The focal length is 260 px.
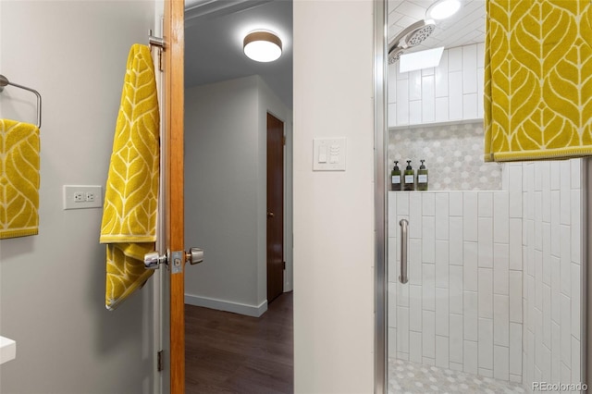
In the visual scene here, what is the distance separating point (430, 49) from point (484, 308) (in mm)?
1432

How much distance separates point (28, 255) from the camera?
0.91m

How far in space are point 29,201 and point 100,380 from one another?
0.81m

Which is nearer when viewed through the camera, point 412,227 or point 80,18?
point 80,18

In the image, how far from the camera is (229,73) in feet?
8.36

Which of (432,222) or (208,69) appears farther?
(208,69)

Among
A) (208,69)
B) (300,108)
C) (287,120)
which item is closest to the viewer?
(300,108)

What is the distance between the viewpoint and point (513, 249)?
1385 millimetres

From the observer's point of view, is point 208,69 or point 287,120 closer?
point 208,69

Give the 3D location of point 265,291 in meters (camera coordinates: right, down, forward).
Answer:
(-0.32, 0.97, 2.71)

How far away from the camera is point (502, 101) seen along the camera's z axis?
0.73 m

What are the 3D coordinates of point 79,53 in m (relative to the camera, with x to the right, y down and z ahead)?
(-0.86, -0.57, 1.05)

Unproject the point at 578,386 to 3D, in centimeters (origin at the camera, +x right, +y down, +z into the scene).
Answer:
(86, 58, 81)

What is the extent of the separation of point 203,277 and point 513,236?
261cm

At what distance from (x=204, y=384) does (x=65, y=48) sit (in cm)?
183

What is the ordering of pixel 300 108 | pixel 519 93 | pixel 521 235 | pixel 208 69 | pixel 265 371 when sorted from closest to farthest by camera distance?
pixel 519 93 < pixel 300 108 < pixel 521 235 < pixel 265 371 < pixel 208 69

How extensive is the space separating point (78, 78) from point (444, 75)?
1721mm

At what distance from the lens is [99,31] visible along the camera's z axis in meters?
1.11

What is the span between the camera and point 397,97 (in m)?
1.29

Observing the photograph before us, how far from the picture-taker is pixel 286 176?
325 cm

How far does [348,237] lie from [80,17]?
1.35 metres

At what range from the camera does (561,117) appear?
0.66 m

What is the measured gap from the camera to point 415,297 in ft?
4.92
